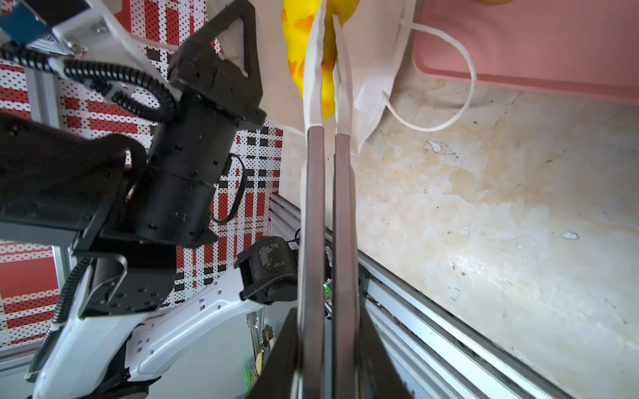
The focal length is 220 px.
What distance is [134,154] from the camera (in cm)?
16.7

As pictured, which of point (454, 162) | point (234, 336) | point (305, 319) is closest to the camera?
point (305, 319)

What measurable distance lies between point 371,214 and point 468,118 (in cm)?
16.1

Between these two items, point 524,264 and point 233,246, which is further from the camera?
point 233,246

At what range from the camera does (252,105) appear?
0.182 metres

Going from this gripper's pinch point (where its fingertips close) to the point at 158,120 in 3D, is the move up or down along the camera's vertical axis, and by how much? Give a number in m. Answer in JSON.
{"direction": "up", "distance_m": 0.103}

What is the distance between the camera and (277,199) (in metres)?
0.613

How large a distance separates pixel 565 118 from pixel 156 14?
646 mm

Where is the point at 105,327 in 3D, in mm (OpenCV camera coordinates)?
(-213, 121, 218)

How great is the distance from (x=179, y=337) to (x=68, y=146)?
28.8 cm

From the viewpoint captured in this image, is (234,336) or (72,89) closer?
(72,89)

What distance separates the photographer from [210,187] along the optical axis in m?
0.199

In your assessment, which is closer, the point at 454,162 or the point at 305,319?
the point at 305,319

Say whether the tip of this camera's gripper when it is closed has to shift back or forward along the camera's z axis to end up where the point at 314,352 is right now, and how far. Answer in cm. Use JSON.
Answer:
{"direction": "back", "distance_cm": 2.7}

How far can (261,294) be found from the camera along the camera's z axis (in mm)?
314

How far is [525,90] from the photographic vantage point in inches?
7.07

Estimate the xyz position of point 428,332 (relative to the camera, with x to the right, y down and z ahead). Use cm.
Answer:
(11.9, 14.6, 25.4)

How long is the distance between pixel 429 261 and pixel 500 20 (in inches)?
8.73

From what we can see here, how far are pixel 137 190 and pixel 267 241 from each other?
0.631 feet

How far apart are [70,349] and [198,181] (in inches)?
8.05

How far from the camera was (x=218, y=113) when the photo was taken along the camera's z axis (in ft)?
0.613

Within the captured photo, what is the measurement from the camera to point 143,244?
0.637ft

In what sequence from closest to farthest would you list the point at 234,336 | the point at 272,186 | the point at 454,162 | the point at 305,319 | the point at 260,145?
the point at 305,319
the point at 454,162
the point at 260,145
the point at 272,186
the point at 234,336

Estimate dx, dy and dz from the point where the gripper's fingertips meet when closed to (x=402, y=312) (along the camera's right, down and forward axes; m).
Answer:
(0.100, 0.087, 0.187)

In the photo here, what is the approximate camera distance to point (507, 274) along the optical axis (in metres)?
0.193

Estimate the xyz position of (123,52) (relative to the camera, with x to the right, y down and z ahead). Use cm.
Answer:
(-13.3, -8.9, 14.9)

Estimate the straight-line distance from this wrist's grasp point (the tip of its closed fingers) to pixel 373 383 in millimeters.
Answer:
45
